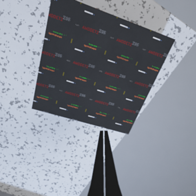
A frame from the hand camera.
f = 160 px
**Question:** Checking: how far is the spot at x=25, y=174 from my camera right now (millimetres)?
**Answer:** 465 mm

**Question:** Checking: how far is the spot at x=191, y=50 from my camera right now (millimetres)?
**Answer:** 909 mm

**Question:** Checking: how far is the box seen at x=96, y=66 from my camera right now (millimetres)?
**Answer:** 263 mm

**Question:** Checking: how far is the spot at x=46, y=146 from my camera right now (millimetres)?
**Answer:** 423 mm

